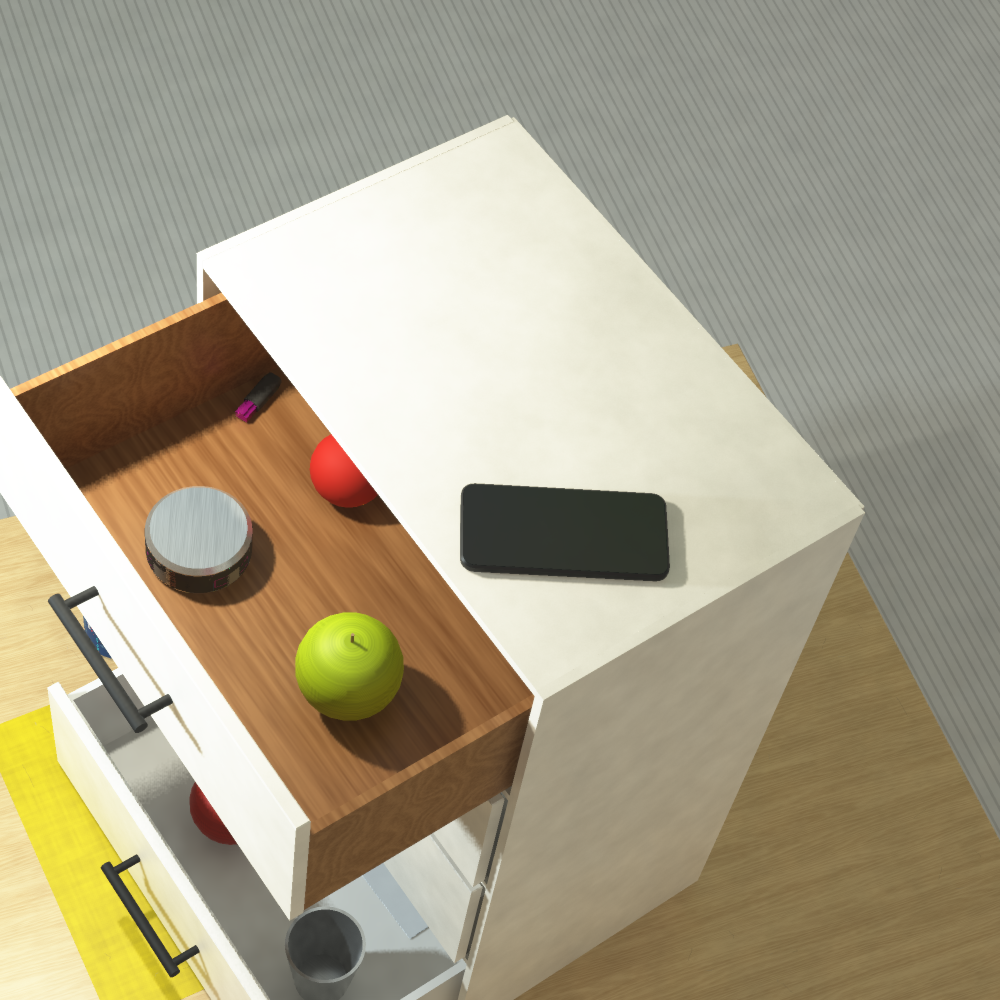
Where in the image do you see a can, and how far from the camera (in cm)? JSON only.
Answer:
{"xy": [198, 539], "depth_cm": 168.9}

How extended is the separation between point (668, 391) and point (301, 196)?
75.30 inches

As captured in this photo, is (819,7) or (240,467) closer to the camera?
(240,467)

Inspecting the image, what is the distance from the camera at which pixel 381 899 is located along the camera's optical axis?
2115 mm

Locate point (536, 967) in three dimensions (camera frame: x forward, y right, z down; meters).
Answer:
(2.046, 0.035, 0.448)

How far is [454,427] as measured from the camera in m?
1.615

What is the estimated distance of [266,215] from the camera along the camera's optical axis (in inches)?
135.36

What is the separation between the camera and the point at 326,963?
2.070m

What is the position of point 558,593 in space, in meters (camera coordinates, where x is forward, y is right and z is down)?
(1.543, 0.042, 0.068)

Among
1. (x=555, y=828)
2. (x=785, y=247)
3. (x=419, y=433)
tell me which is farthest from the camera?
(x=785, y=247)

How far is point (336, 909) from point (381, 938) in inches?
3.98

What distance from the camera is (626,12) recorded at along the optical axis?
3.788 m

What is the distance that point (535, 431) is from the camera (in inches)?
63.81

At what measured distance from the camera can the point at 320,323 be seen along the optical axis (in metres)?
1.656

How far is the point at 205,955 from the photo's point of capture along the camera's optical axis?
6.468ft

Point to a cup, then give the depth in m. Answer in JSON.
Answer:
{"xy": [324, 952], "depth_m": 2.071}

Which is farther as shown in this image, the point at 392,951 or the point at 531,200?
the point at 392,951

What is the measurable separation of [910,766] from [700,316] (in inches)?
50.55

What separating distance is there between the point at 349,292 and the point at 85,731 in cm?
57.7
